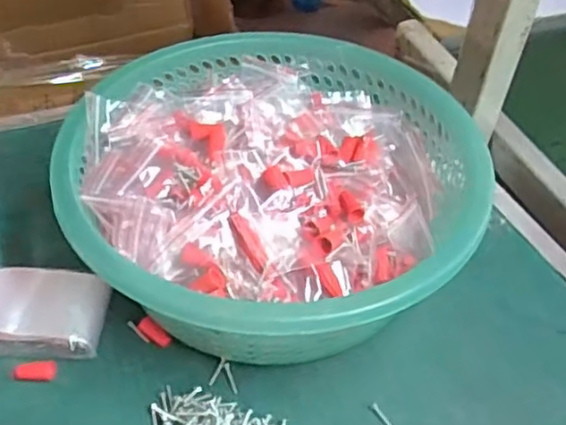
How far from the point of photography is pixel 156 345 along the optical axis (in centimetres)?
42.3

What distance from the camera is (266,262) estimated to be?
36.9 centimetres

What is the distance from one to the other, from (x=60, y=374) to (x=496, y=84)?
0.415m

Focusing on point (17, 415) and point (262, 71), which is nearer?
point (17, 415)

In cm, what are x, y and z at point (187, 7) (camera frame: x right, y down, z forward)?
(-23.0, -49.3, 153.2)

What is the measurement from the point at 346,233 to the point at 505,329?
0.139 m

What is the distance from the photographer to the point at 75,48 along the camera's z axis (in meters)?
1.495

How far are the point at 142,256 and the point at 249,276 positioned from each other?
63 millimetres

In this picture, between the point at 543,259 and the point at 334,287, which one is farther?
the point at 543,259

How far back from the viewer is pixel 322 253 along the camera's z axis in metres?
0.375

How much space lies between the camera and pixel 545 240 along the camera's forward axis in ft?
1.689

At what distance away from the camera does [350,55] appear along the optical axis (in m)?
0.506

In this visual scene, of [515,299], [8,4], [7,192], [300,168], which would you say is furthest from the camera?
[8,4]

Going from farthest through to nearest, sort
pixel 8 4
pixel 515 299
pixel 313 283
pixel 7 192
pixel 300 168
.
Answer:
pixel 8 4 > pixel 7 192 > pixel 515 299 > pixel 300 168 > pixel 313 283

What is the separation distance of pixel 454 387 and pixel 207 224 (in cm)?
18.9

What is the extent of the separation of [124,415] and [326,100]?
0.269 m

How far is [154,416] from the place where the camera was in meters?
0.391

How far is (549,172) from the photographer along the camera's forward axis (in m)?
0.554

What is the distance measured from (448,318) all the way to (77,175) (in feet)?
0.877

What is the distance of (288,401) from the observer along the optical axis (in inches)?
15.87

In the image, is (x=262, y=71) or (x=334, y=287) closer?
(x=334, y=287)

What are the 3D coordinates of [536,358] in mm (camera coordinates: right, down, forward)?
(168, 96, 431)

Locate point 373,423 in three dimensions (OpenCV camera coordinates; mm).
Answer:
(55, 128, 397)
